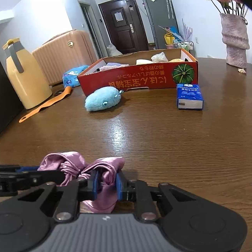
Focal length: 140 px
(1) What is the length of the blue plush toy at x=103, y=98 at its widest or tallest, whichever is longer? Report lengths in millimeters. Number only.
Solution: 87
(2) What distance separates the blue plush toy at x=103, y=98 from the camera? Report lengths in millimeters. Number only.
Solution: 311
